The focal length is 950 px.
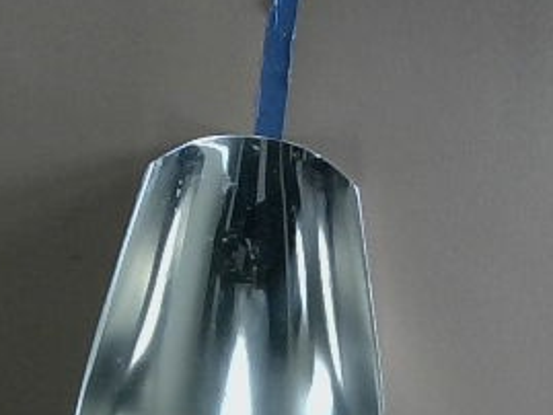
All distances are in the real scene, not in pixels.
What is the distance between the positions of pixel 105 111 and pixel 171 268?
0.203ft

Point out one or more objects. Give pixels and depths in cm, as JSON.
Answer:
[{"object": "metal scoop", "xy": [227, 372], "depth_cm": 31.2}]

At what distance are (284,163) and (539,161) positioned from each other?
0.295ft

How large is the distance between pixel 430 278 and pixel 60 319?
0.432 ft

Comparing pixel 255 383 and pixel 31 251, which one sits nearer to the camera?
pixel 255 383

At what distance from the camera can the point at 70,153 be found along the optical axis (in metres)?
0.33

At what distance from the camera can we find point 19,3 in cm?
33.0

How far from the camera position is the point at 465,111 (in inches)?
13.03

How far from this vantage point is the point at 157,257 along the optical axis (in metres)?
0.31

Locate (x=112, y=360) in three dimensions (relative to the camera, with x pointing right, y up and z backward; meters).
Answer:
(-0.053, -0.049, -0.307)

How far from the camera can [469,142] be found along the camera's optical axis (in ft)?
1.09

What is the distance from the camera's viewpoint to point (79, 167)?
334 millimetres

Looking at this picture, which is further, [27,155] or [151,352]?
[27,155]

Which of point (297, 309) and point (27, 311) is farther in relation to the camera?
point (27, 311)

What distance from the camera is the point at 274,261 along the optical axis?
31.8 centimetres

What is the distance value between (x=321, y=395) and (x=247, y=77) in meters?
0.11

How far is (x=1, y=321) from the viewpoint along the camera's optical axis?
33.8cm

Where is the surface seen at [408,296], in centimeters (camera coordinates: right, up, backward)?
(4.7, -3.2, -33.7)
